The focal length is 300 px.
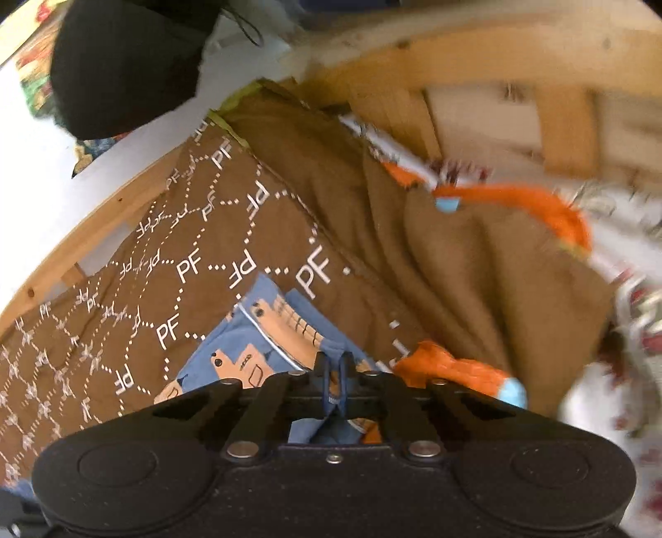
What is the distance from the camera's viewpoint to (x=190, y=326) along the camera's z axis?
0.934ft

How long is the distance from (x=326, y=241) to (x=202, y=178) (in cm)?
21.6

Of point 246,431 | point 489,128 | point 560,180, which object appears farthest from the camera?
point 489,128

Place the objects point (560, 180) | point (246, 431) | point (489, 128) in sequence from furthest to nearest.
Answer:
point (489, 128) → point (560, 180) → point (246, 431)

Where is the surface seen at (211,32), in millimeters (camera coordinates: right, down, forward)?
(-147, -297, 252)

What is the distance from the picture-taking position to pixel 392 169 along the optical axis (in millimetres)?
269

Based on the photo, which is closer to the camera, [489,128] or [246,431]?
[246,431]

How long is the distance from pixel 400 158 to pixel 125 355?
0.38 metres

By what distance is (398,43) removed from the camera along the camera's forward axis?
25.1 centimetres

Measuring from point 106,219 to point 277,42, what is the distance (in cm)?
51.2

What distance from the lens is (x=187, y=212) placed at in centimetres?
35.5

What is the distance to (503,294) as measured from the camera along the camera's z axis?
0.12 metres

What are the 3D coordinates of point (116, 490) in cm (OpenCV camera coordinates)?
(-3.8, 3.6, 3.4)

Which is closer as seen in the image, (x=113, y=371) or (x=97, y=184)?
(x=113, y=371)

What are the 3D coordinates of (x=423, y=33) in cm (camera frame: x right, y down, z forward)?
(8.5, -24.3, 21.8)

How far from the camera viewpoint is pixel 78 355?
341 millimetres

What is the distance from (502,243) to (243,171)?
28.7 centimetres

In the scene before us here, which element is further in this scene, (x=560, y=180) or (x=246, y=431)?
(x=560, y=180)

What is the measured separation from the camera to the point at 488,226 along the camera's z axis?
13.5cm

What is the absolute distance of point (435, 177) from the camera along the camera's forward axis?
0.865 ft

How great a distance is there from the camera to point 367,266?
239mm

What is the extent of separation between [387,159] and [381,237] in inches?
4.64

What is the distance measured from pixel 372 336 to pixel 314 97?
405 mm
